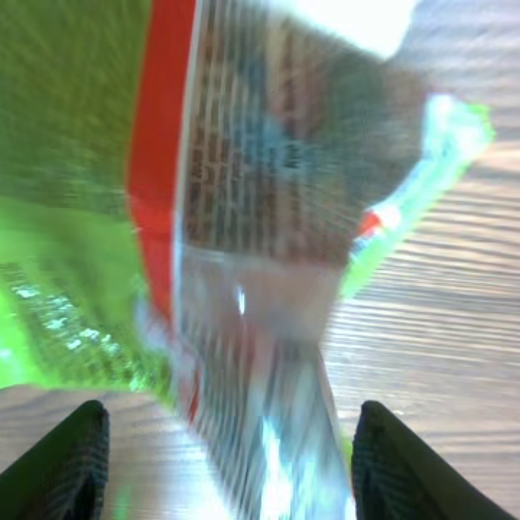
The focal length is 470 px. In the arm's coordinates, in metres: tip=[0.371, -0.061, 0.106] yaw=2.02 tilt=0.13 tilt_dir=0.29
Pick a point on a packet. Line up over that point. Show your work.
Packet: at (163, 165)
Spot straight below the gripper: (230, 195)
Offset right in the image ≈ -0.026 m
Offset up in the image ≈ 0.011 m
Image right, in the arm's axes = (cos(yaw), sin(yaw)) = (cos(2.02), sin(2.02)) = (-0.434, 0.901)
Image up, in the arm's axes = (-sin(yaw), cos(yaw)) = (-0.901, -0.434)
Move = offset right · image right + offset up · image up = -0.026 · (-0.434, 0.901) + 0.011 · (-0.901, -0.434) = (0.001, -0.028) m
New position = tip + move = (0.371, -0.061) + (0.001, -0.028) = (0.372, -0.089) m
Length of the move = √(0.001² + (-0.028)²) = 0.028 m
Lined up to begin with (within 0.02 m)? 0.028 ≥ 0.02, so no
